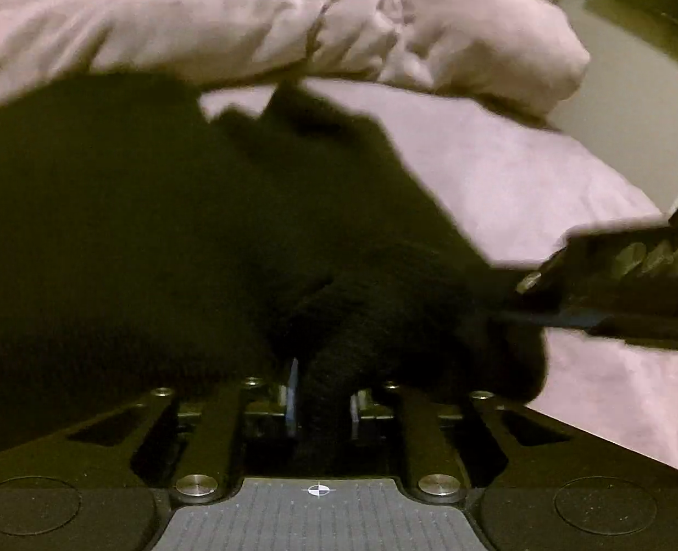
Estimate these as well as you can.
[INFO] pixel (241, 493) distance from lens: 6.0 cm
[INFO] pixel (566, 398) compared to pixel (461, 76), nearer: pixel (566, 398)
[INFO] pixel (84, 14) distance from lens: 29.0 cm
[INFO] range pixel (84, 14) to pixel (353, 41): 32.4 cm
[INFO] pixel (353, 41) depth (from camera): 45.7 cm
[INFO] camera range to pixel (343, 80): 48.7 cm
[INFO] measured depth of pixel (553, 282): 10.4 cm
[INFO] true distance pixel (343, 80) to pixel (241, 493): 51.6 cm
